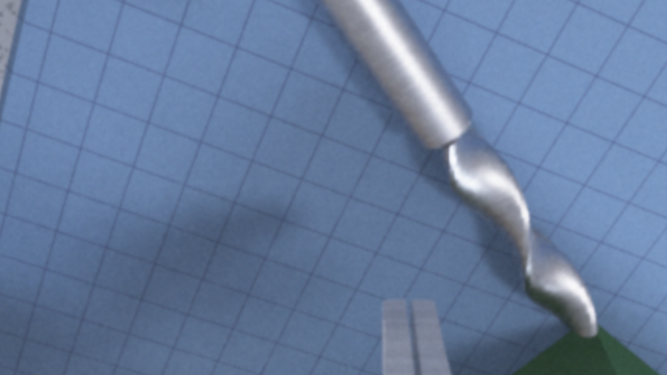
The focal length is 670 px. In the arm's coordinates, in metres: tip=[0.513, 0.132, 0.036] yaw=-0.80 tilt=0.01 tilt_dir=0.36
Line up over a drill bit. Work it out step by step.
Drill bit: at (430, 105)
Where the gripper would land: (393, 191)
Error right in the image: about 0.005 m
Error up in the image: about 0.026 m
Image right, in the arm's axes = (cos(yaw), sin(yaw)) = (cos(-0.80), sin(-0.80)) = (0.697, -0.717)
Image up, in the arm's axes = (-sin(yaw), cos(yaw)) = (0.717, 0.697)
Move = error right * image right + error up * image up = 0.005 * (0.697, -0.717) + 0.026 * (0.717, 0.697) = (0.022, 0.015) m
Goal = tip + move = (0.513, 0.132) + (0.022, 0.015) = (0.535, 0.147) m
Distance to move = sqrt(0.022^2 + 0.015^2) = 0.027 m
Lined up before the move (within 0.02 m)? 0.027 >= 0.02, so no
